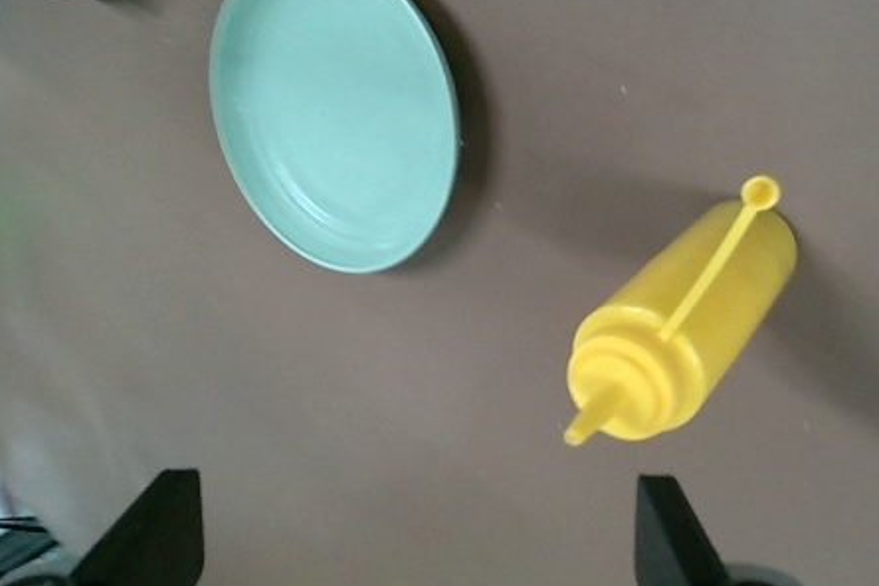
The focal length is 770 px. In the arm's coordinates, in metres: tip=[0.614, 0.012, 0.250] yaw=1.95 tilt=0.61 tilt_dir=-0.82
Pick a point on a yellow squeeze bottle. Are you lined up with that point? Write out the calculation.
Yellow squeeze bottle: pixel (654, 351)
Going straight down, the gripper lands at: (657, 272)
Gap right in the picture ≈ 0.013 m
Gap up in the picture ≈ -0.011 m
Picture right, in the arm's axes = (cos(yaw), sin(yaw)) = (cos(1.95), sin(1.95)) = (-0.370, 0.929)
Picture up, in the arm's axes = (-sin(yaw), cos(yaw)) = (-0.929, -0.370)
Move = gap right · picture right + gap up · picture up = 0.013 · (-0.370, 0.929) + (-0.011) · (-0.929, -0.370) = (0.005, 0.016) m
Target = tip + move = (0.614, 0.012) + (0.005, 0.016) = (0.619, 0.028) m
Distance to move = √(0.005² + 0.016²) = 0.017 m
Lined up (within 0.02 m)? 0.017 < 0.02, so yes
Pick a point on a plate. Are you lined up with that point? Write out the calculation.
Plate: pixel (333, 88)
Going straight down, the gripper lands at: (657, 272)
Gap right in the picture ≈ -0.250 m
Gap up in the picture ≈ 0.033 m
Picture right, in the arm's axes = (cos(yaw), sin(yaw)) = (cos(1.95), sin(1.95)) = (-0.370, 0.929)
Picture up, in the arm's axes = (-sin(yaw), cos(yaw)) = (-0.929, -0.370)
Move = gap right · picture right + gap up · picture up = -0.250 · (-0.370, 0.929) + 0.033 · (-0.929, -0.370) = (0.062, -0.244) m
Target = tip + move = (0.614, 0.012) + (0.062, -0.244) = (0.676, -0.232) m
Distance to move = √(0.062² + (-0.244)²) = 0.252 m
Lined up (within 0.02 m)? 0.252 ≥ 0.02, so no
